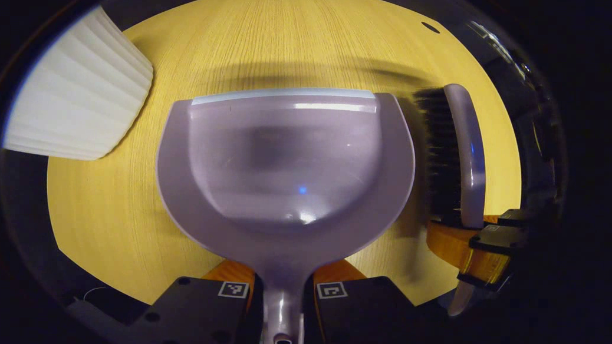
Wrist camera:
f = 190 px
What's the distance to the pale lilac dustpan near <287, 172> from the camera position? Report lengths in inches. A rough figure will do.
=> Approx. 6 in
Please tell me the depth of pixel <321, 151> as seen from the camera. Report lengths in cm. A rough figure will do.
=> Approx. 15 cm
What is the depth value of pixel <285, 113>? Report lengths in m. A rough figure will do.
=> Approx. 0.14 m
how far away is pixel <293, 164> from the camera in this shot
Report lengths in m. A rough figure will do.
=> Approx. 0.14 m
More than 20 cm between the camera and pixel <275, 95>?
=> No
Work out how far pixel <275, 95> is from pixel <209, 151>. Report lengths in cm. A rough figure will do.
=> Approx. 7 cm
